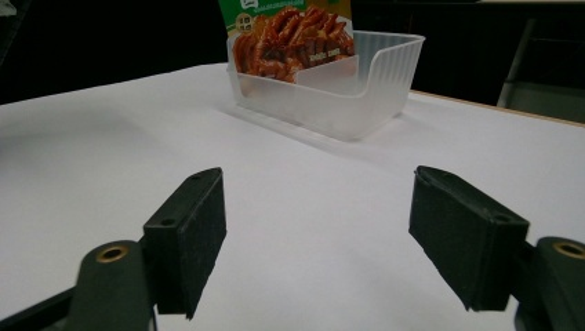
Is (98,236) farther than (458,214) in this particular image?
Yes

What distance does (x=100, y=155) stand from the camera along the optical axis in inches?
12.56

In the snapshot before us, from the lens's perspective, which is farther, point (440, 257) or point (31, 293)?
point (31, 293)

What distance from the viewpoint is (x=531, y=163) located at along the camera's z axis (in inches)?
10.98

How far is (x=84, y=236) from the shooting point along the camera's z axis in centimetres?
21.3

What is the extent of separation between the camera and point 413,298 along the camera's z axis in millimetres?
163

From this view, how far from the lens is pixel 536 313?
0.062m

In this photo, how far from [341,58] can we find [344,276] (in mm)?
295

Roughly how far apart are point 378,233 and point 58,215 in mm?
245

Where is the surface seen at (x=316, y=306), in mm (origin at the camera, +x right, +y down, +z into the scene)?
(13, 76, 161)

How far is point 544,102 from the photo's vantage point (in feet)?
4.441

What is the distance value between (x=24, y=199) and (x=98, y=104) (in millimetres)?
254

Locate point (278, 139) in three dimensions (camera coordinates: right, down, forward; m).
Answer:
(-0.016, -0.028, 0.337)

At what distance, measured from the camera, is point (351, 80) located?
0.413 meters

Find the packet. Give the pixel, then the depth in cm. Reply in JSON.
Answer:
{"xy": [290, 35], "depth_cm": 37.2}

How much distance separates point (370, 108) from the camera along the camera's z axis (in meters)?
0.311

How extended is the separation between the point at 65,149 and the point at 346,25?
36.5 centimetres

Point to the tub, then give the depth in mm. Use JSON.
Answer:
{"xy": [359, 97], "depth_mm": 292}

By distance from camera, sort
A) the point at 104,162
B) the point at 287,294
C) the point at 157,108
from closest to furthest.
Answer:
1. the point at 287,294
2. the point at 104,162
3. the point at 157,108
